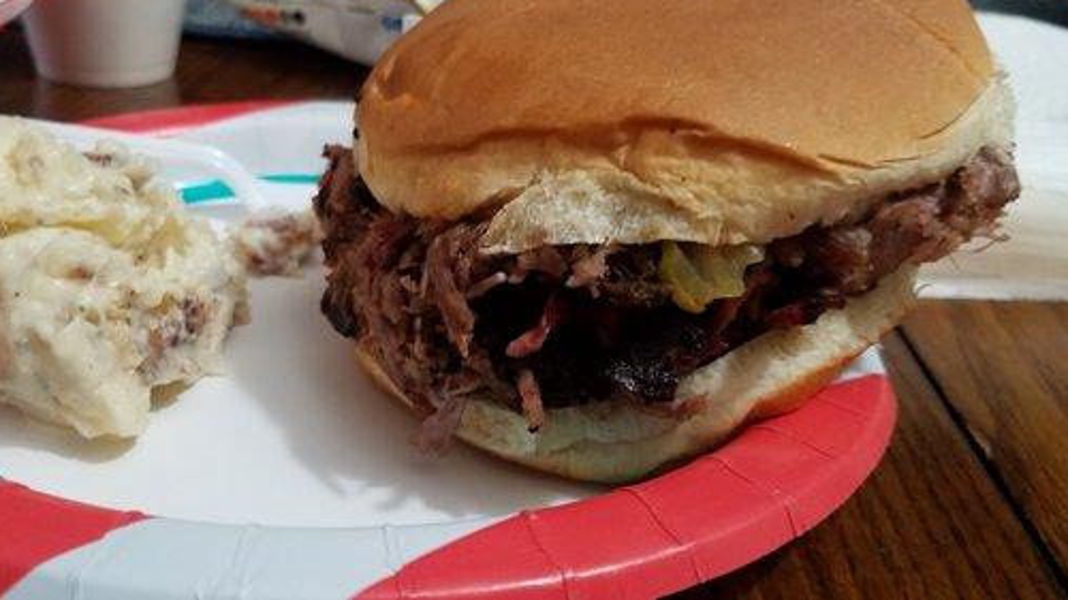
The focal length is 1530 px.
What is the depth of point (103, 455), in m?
0.284
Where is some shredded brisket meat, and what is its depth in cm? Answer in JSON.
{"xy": [597, 293], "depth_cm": 26.0}
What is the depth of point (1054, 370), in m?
0.326
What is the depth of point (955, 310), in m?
0.356
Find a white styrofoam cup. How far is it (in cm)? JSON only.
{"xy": [118, 11], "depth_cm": 48.7}
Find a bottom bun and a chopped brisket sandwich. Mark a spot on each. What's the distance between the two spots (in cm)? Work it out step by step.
Bottom bun: at (699, 391), depth ≈ 27.4 cm
Chopped brisket sandwich: at (656, 188), depth ≈ 25.8 cm
Difference in the image plane ≈ 3.7 cm
Depth difference = 27.4 - 25.8 = 1.6 cm
Straight-line distance = √(difference in the image plane² + depth difference²) = √(3.7² + 1.6²) = 4.0 cm
